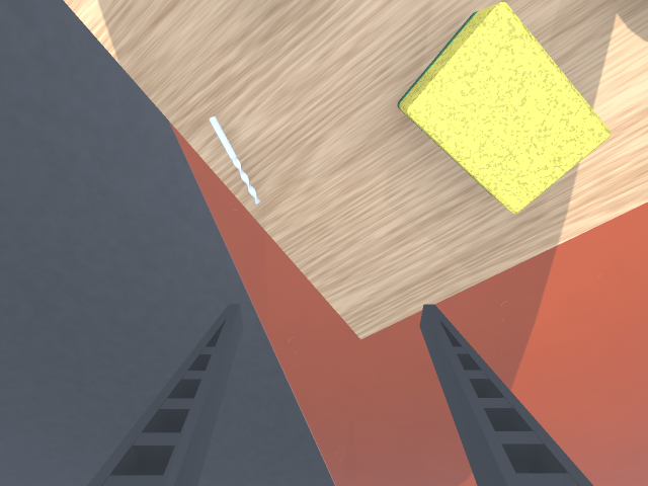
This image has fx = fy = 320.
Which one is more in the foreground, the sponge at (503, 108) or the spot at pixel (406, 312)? the sponge at (503, 108)
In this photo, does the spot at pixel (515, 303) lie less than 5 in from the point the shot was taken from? no
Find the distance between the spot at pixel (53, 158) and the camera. 46.6 in
